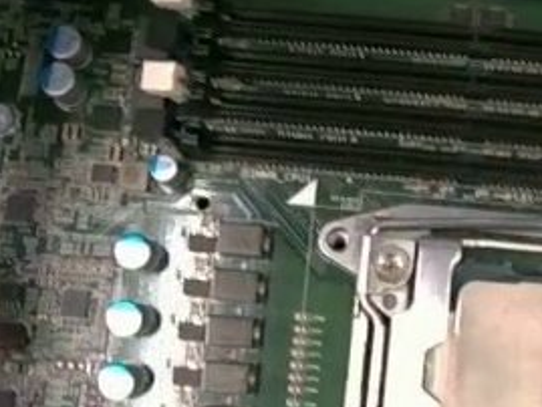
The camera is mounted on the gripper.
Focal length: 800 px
does the spot at (x=528, y=345) exceed 67 millimetres in distance from the camera
Return a boolean. true
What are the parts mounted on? They are mounted on a green printed circuit board.
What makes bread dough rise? Gas from yeast
How far does the spot at (x=528, y=345) sit from the spot at (x=422, y=339) in mm? 23 millimetres
Checking: how far is the spot at (x=405, y=160) from the point at (x=387, y=355) in mm? 45 millimetres
Find the distance between the point at (x=387, y=355) and the camera. Measure in mm. 172 millimetres
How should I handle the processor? Hold it by its edges and avoid touching the contacts underneath.
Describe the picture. A close-up of a green computer motherboard shows a processor in a metal socket frame, a row of long dark memory slots, and several round capacitors.
